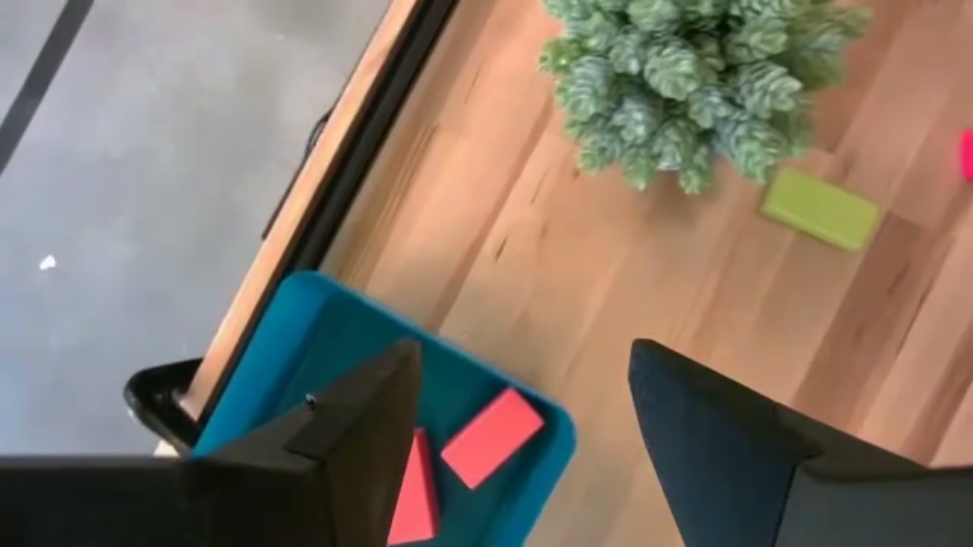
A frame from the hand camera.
What's the camera's distance to the cube at (809, 204)?

30.7 centimeters.

Is the cube at (809, 204) on the left or right of the gripper as seen in the photo?

Right.

Camera frame question: should the TCP go up or down to point at the red block at (508, 423)?

Down.

